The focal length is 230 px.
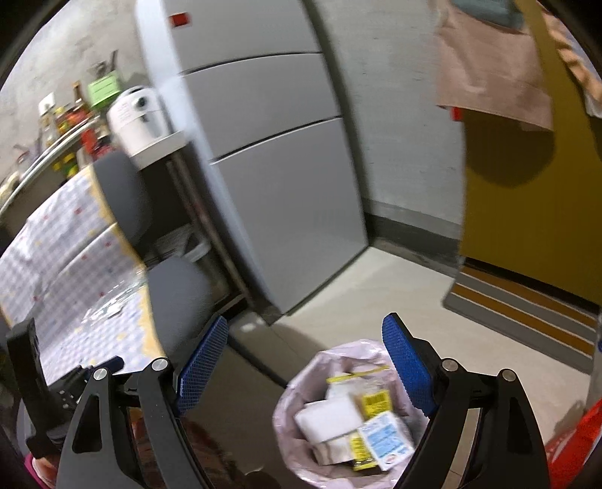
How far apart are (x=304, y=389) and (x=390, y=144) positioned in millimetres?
826

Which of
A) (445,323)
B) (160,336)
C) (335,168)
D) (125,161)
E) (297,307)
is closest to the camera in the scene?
(160,336)

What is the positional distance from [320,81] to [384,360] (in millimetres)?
834

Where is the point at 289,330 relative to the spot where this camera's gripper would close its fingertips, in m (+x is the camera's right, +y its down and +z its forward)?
(-0.051, 0.234, 0.685)

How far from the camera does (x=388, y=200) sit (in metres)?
0.921

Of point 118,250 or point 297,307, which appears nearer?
point 118,250

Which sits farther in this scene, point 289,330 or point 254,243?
point 289,330

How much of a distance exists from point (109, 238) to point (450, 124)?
3.375ft

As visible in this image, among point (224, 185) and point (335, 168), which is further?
point (335, 168)

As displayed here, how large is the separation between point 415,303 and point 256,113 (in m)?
0.798

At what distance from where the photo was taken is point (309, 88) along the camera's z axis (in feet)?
2.032

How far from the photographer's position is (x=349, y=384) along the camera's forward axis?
375 millimetres

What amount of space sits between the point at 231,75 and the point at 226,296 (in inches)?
30.84

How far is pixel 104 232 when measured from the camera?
43.0 centimetres

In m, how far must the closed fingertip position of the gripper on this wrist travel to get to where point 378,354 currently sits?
0.309

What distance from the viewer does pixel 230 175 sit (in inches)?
22.50

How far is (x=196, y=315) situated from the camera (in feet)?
0.972

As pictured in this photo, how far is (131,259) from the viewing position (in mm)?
502

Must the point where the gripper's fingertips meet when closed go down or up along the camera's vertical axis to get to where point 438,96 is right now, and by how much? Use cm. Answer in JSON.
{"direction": "up", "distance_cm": 41.0}

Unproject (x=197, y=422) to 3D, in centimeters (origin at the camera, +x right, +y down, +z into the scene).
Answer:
(-35.0, 55.2, 56.1)

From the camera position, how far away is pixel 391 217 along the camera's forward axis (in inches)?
37.63

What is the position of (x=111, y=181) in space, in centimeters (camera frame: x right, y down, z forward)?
(-50.5, -19.7, 42.8)

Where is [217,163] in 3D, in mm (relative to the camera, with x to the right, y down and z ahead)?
(-224, -240, 540)

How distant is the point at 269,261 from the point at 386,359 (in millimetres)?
487

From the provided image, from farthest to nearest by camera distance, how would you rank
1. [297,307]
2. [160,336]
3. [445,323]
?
[297,307] > [445,323] > [160,336]

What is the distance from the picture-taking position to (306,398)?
376mm

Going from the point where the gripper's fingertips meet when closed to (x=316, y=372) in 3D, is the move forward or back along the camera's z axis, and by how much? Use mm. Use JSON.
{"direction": "forward", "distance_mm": 255}
